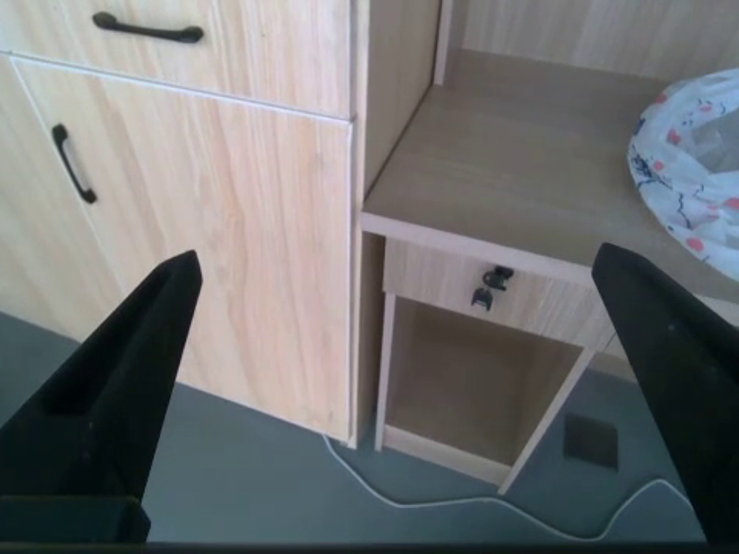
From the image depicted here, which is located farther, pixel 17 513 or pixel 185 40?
pixel 185 40

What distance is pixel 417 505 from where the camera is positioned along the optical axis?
100.9cm

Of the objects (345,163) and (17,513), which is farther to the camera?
(345,163)

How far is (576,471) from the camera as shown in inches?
41.80

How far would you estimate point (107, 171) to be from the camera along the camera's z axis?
0.66 meters

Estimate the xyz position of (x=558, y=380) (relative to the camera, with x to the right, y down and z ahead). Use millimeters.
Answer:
(279, 156, 764)

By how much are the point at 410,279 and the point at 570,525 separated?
0.69 m

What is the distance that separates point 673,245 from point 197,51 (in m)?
0.54

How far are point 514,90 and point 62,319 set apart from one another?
38.74 inches

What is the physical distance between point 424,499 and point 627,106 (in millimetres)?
786

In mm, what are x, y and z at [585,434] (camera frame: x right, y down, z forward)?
(464, 341, 1106)

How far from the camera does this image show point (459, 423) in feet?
3.30

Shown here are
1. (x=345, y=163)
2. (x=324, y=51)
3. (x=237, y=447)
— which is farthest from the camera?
(x=237, y=447)

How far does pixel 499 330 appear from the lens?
1.14 m

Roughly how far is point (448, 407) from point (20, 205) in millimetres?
845

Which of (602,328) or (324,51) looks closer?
(324,51)

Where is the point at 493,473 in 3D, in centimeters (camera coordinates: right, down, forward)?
(24.3, 38.8, 100.3)

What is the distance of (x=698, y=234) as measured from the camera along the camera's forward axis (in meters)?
0.54

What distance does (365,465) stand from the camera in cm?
105.0

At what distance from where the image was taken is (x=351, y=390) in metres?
0.87

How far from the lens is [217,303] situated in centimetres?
80.2

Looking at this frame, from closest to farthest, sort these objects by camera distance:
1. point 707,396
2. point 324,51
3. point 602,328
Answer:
point 707,396 → point 324,51 → point 602,328

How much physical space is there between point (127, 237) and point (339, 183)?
390 mm
